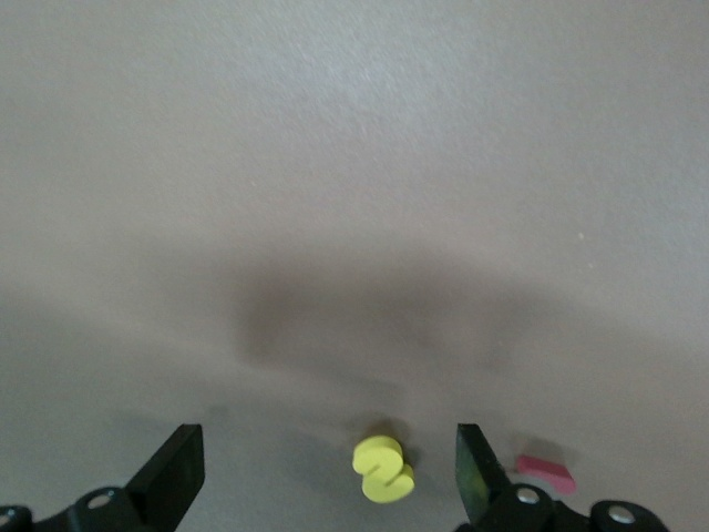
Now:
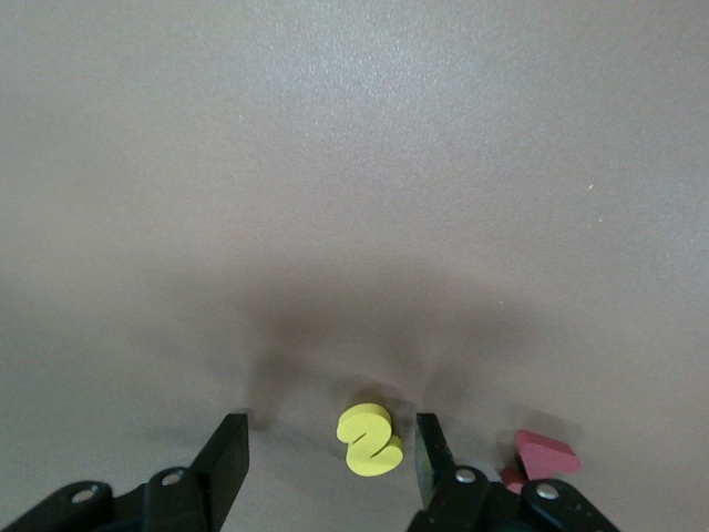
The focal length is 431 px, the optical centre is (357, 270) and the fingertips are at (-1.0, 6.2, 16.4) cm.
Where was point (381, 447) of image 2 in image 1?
[394, 476]
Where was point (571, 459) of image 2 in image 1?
[568, 482]
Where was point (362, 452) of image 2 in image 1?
[377, 481]
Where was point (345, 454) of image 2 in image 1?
[360, 484]
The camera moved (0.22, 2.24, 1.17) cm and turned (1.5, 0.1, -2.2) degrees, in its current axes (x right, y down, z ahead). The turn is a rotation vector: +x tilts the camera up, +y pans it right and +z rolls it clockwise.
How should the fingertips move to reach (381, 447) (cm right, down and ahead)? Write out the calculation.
In image 1: (394, 476)
Lens distortion: small
Corrected for the turn = (394, 476) rotated by (-1.5, -0.1, 2.2) degrees = (385, 491)
Shift in y = 491 - 447 = 44 px
Pixels from centre = 491 - 270 = 221 px
Depth = (focal length * move down - pixels from centre * move ahead) / shift = (431 * 2.24 - 221 * 1.17) / 44 = (965.44 - 258.57) / 44 = 706.87 / 44 = 16.1 cm
Right of the camera = (x - centre x) * depth / focal length = (381 - 357) * 16.1 / 431 = 0.9 cm
Down from the camera = (y - centre y) * depth / focal length = (447 - 270) * 16.1 / 431 = 6.6 cm
Offset = (right, down, depth) - fingertips = (0.9, 6.6, 16.1) - (-1.0, 6.2, 16.4) = (1.9, 0.4, -0.3) cm
Between the fingers? yes
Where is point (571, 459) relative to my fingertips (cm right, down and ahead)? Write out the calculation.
In image 1: (568, 482)
Lens distortion: small
Corrected for the turn = (568, 482) rotated by (-1.5, -0.1, 2.2) degrees = (561, 504)
Shift in y = 504 - 459 = 45 px
Pixels from centre = 504 - 270 = 234 px
Depth = (focal length * move down - pixels from centre * move ahead) / shift = (431 * 2.24 - 234 * 1.17) / 45 = (965.44 - 273.78) / 45 = 691.66 / 45 = 15.4 cm
Right of the camera = (x - centre x) * depth / focal length = (571 - 357) * 15.4 / 431 = 7.6 cm
Down from the camera = (y - centre y) * depth / focal length = (459 - 270) * 15.4 / 431 = 6.8 cm
Offset = (right, down, depth) - fingertips = (7.6, 6.8, 15.4) - (-1.0, 6.2, 16.4) = (8.6, 0.6, -1.0) cm
Between the fingers? no
